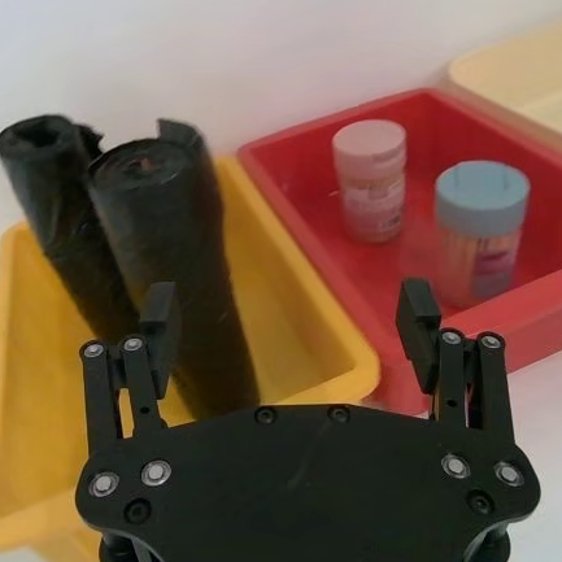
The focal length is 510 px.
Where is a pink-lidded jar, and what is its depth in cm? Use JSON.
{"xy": [369, 148], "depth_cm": 34.3}
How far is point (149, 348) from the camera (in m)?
0.15
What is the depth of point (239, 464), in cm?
10.4
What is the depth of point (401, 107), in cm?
42.3
